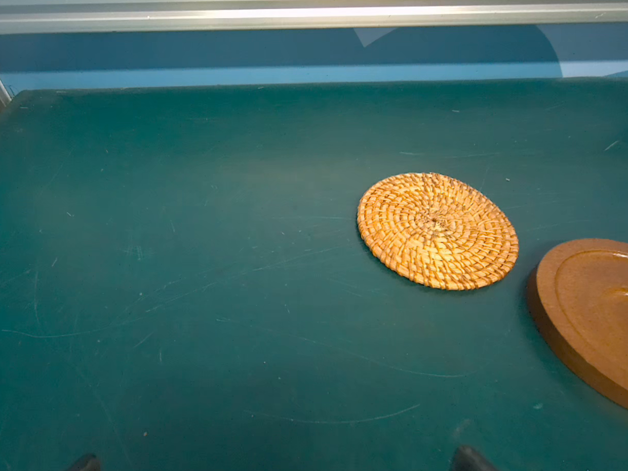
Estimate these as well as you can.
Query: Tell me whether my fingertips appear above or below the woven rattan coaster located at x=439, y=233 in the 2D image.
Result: below
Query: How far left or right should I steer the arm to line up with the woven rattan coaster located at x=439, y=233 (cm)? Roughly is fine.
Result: 11 right
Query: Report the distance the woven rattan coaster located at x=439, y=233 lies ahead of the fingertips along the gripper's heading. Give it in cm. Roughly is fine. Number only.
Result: 15
